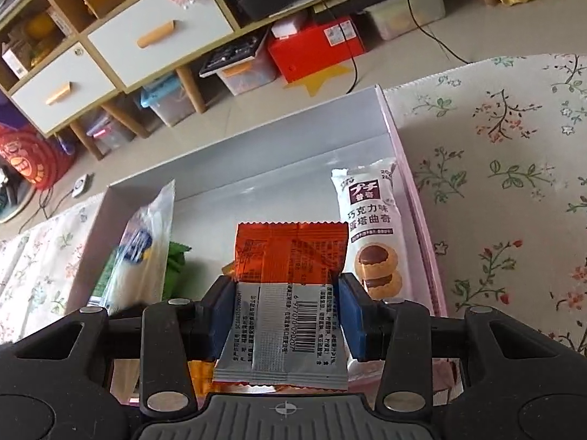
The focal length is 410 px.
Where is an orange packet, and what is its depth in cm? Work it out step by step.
Position in the image: (306, 253)
Edges: (235, 253), (345, 253)
Size in pixels = 345 - 235 = 110 px
Physical size ≈ 3.5 cm
Distance from the camera = focal length × physical size / size in pixels = 410 × 3.5 / 110 = 13.0 cm
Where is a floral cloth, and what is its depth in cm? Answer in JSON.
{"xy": [571, 205], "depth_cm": 19.4}
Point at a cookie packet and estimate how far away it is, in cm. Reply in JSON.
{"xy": [285, 337], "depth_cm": 11.4}
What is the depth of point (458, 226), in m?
0.22
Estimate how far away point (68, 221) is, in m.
0.42
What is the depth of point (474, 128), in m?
0.26
